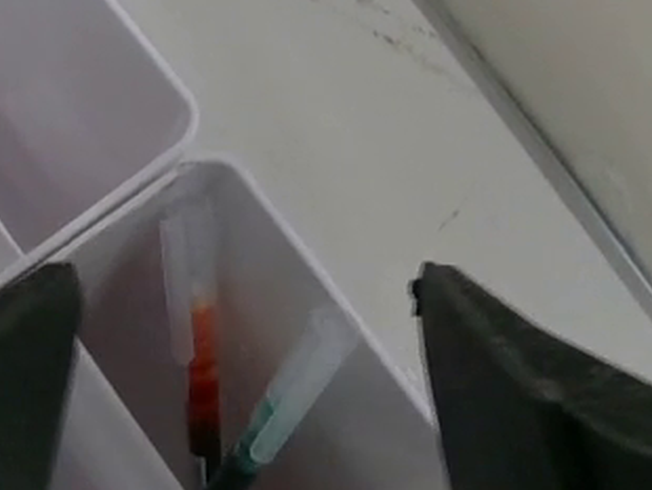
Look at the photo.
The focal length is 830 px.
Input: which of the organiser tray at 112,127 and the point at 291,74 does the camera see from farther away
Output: point at 291,74
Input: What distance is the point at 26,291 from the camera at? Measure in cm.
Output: 12.3
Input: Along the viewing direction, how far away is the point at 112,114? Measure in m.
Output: 0.213
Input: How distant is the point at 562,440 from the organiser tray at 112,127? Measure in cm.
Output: 16.6
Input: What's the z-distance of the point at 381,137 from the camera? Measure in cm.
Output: 38.3
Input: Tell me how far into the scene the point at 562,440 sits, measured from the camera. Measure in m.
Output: 0.077
